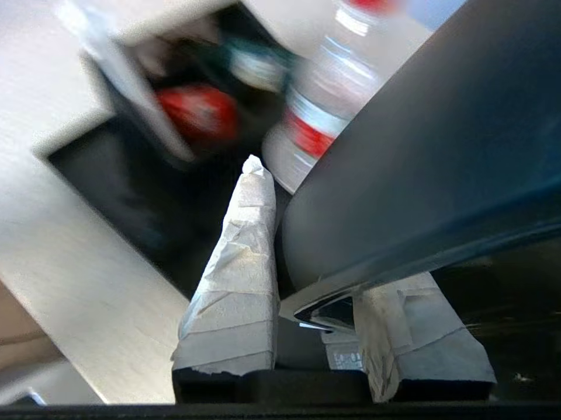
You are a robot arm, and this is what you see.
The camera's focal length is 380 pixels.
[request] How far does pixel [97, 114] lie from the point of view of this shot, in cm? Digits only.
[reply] 37.5
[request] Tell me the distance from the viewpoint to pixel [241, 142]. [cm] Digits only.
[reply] 35.6
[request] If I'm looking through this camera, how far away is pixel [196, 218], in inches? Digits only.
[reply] 13.2
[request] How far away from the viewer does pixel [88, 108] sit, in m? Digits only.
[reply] 0.377
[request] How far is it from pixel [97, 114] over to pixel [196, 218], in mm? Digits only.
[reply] 157
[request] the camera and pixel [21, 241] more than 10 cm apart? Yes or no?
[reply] Yes.
